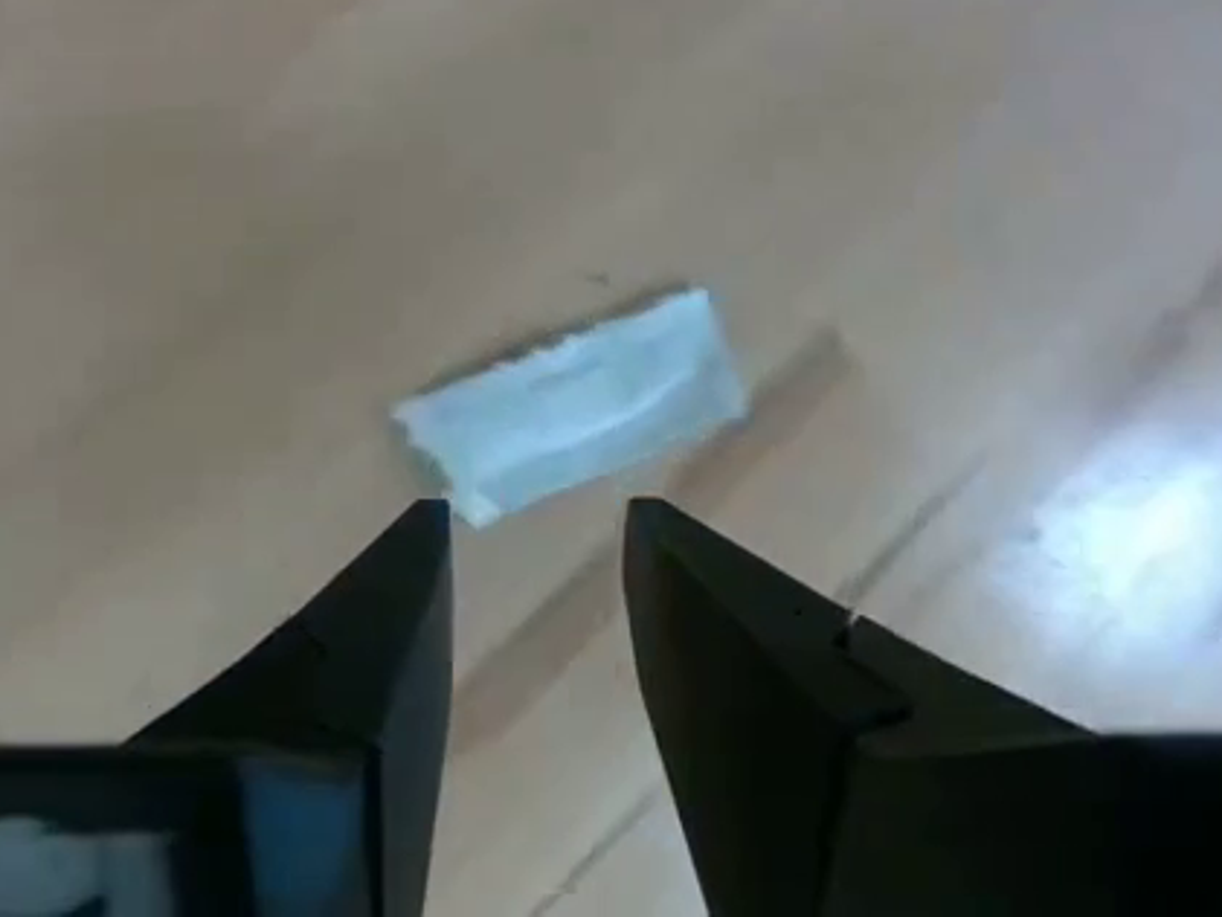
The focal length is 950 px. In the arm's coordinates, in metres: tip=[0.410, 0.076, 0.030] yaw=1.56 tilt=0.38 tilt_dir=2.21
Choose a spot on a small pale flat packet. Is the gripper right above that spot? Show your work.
Small pale flat packet: pixel (570, 401)
Going straight down, the gripper lands at: (465, 478)
Gap right in the picture ≈ 0.017 m
Gap up in the picture ≈ 0.011 m
Picture right, in the arm's axes = (cos(yaw), sin(yaw)) = (cos(1.56), sin(1.56)) = (0.011, 1.000)
Picture up, in the arm's axes = (-sin(yaw), cos(yaw)) = (-1.000, 0.011)
Move = gap right × picture right + gap up × picture up = 0.017 × (0.011, 1.000) + 0.011 × (-1.000, 0.011) = (-0.011, 0.017) m
Target = tip + move = (0.410, 0.076) + (-0.011, 0.017) = (0.399, 0.093) m
Length of the move = √((-0.011)² + 0.017²) = 0.02025 m
Lined up (within 0.02 m)? 0.02025 ≥ 0.02, so no
